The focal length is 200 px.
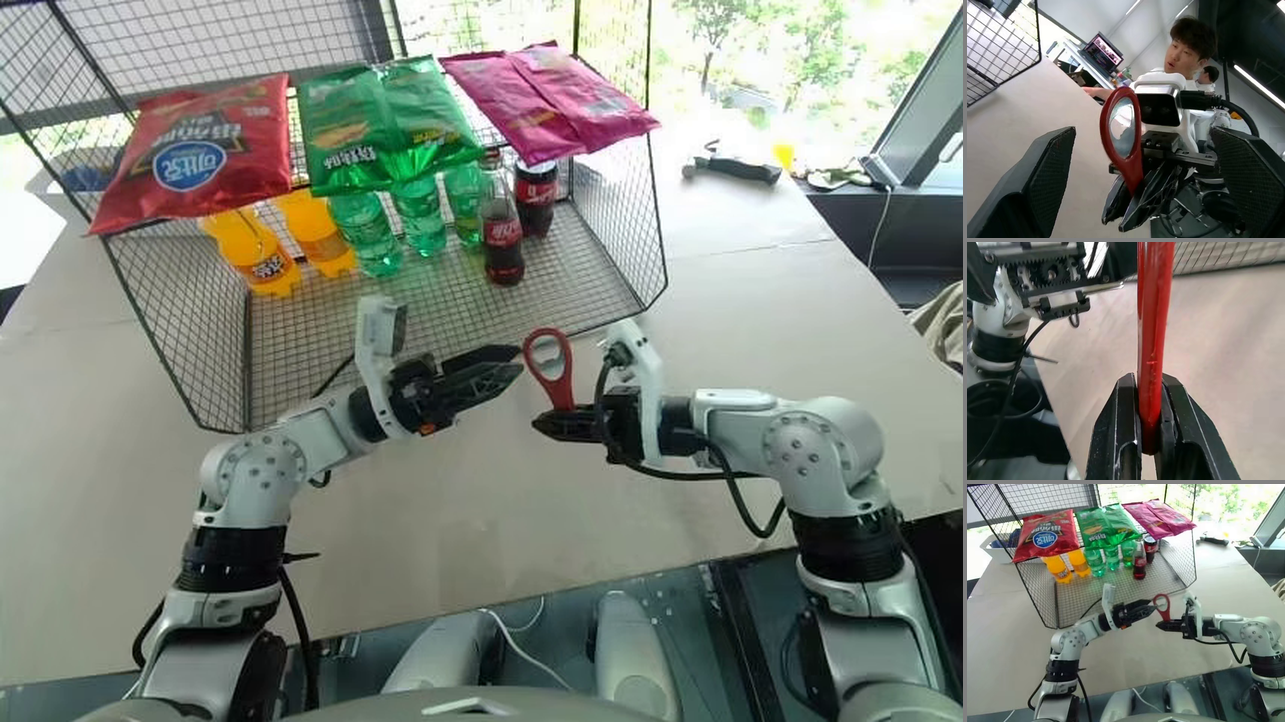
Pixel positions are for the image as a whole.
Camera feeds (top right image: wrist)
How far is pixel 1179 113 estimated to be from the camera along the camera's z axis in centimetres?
16.9

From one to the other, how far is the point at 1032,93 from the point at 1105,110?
0.29 meters

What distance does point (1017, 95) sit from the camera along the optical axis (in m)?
0.30

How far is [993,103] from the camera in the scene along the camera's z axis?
0.24 meters

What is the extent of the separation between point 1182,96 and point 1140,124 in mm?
57

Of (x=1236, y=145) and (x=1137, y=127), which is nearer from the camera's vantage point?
(x=1236, y=145)

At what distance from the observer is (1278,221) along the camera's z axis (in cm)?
6.0

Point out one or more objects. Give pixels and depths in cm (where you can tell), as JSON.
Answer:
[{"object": "person", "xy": [1190, 47], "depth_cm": 84.6}, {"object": "ring", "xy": [1122, 127]}]

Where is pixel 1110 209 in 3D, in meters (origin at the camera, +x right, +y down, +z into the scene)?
(-0.010, 0.058, 0.126)

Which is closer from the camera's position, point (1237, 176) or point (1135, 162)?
point (1237, 176)

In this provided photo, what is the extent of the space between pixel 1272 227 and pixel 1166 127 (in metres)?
0.14

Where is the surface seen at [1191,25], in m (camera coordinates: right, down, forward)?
(0.277, -0.397, 0.830)

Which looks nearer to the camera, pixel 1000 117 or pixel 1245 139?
pixel 1245 139

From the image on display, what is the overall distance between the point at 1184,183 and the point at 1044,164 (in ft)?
0.49

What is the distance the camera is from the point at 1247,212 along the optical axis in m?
0.07

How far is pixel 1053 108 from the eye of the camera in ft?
1.19

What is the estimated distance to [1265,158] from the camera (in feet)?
0.22

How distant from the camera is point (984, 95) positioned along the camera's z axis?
0.801 ft
